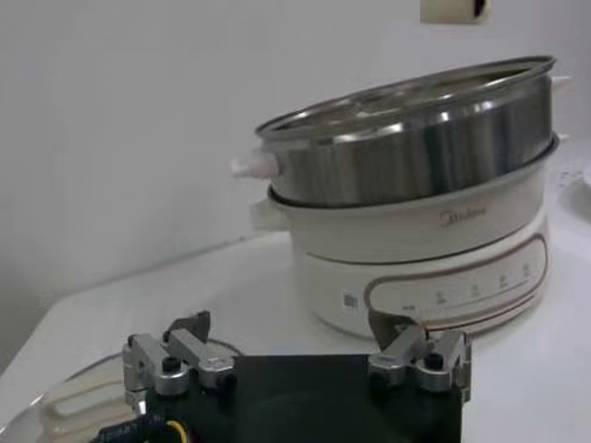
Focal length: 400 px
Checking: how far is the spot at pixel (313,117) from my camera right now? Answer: Somewhere near 54.2 cm.
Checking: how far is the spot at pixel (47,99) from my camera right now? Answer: Somewhere near 62.2 cm.
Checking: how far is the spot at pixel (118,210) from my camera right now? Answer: Somewhere near 69.6 cm.
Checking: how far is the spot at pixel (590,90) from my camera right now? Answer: Somewhere near 82.5 cm.
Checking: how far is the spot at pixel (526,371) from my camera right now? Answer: Somewhere near 32.6 cm.
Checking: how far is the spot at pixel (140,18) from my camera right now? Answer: Somewhere near 62.3 cm.
